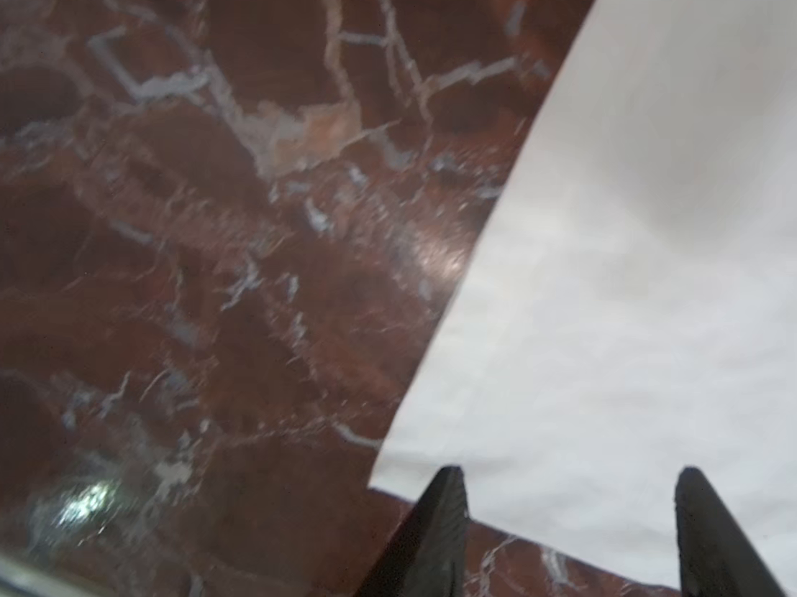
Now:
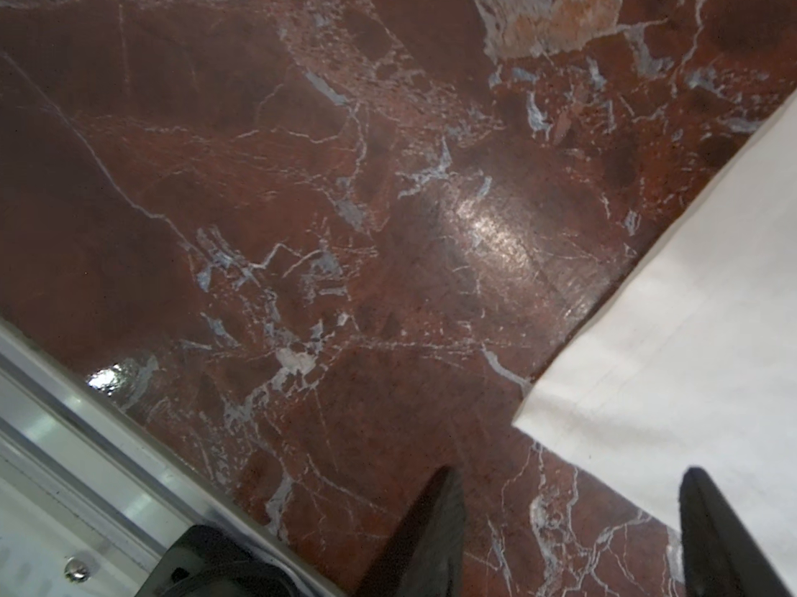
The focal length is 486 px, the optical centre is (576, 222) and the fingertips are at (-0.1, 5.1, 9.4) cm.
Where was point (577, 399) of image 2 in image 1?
[422, 449]
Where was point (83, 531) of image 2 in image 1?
out of view
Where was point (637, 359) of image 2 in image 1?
[460, 404]
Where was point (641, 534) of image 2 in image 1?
[517, 550]
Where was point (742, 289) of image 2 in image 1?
[529, 325]
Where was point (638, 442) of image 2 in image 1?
[484, 473]
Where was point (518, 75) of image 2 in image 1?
[292, 187]
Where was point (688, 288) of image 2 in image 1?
[483, 335]
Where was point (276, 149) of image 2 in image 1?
[102, 292]
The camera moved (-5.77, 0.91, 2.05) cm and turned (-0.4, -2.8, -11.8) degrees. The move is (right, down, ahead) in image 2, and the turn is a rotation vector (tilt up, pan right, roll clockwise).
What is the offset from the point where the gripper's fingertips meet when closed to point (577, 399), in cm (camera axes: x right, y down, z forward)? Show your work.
Match in image 1: (422, 449)
Lens distortion: small
Without the rotation = (422, 449) rotated by (0.4, 2.8, 11.8) degrees = (406, 408)
Parallax in x = 406 - 577 = -171 px
Pixels from centre = 406 - 576 = -170 px
Depth = (focal length × move right - pixels from centre × move ahead) / parallax = (486 × (-5.77) - (-170) × 2.05) / (-171) = (-2804.22 - (-348.5)) / (-171) = -2455.72 / (-171) = 14.4 cm
Right of the camera ≈ 0.0 cm
Down from the camera ≈ 4.9 cm
Offset = (right, down, depth) - fingertips = (0.0, 4.9, 14.4) - (-0.1, 5.1, 9.4) = (0.1, -0.2, 5.0) cm
Would the fingertips close on that exact spot? no
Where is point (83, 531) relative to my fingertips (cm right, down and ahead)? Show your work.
Match in image 1: out of view, so can't triangulate
Estimated depth ≈ 20.4 cm
Right of the camera ≈ -20.8 cm
Down from the camera ≈ 12.2 cm
Offset = (right, down, depth) - fingertips = (-20.8, 12.2, 20.4) - (-0.1, 5.1, 9.4) = (-20.7, 7.1, 11.0) cm
Would the fingertips close on that exact spot? no
